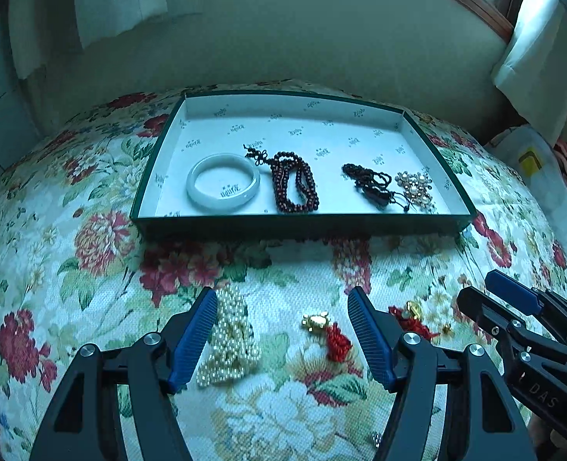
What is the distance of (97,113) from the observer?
327 millimetres

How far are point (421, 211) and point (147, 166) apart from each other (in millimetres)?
276

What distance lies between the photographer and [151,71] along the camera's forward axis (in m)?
0.367

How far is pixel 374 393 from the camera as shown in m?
0.131

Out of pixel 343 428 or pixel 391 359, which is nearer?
pixel 391 359

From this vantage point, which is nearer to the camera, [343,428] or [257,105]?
[343,428]

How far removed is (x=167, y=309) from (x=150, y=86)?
48.2 cm

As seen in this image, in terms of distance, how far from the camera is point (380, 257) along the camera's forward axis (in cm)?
19.5

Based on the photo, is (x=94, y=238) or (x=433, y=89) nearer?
(x=94, y=238)

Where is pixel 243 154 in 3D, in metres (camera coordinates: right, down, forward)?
(-0.043, -0.082, 0.247)

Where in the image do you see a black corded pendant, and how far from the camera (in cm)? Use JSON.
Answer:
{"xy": [373, 185], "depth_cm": 23.9}

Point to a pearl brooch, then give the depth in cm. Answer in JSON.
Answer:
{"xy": [415, 185], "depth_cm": 24.0}

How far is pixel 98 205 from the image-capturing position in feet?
0.624

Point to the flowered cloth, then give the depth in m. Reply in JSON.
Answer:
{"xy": [89, 252], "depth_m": 0.162}

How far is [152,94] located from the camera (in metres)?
0.369

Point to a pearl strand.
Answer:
[231,346]

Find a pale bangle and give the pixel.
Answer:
[223, 185]

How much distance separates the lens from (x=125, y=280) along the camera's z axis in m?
0.155

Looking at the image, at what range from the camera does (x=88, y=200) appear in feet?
0.629

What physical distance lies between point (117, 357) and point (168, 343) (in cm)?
2.3

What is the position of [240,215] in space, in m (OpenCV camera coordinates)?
(-0.028, -0.010, 0.157)

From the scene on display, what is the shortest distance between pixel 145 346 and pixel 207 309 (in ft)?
0.129
